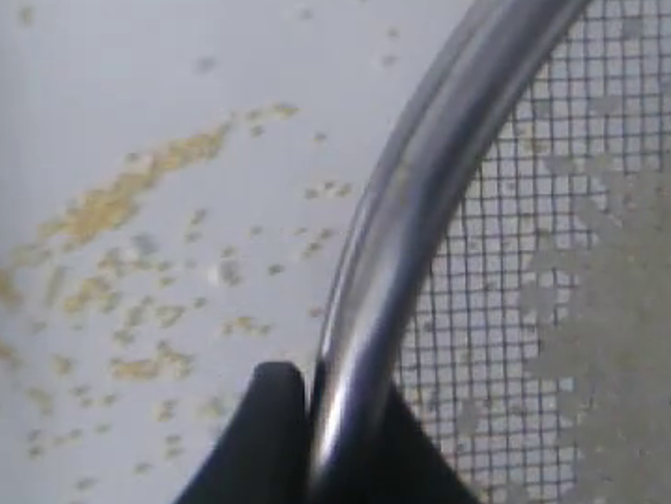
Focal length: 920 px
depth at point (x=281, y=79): 15.3 centimetres
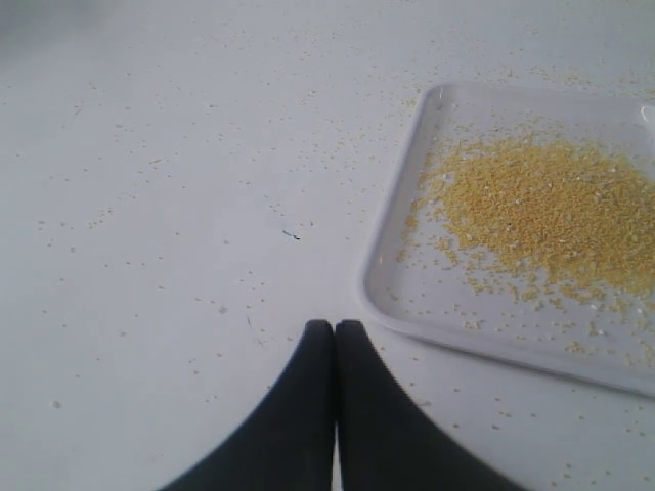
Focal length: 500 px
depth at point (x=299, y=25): 56.0 centimetres
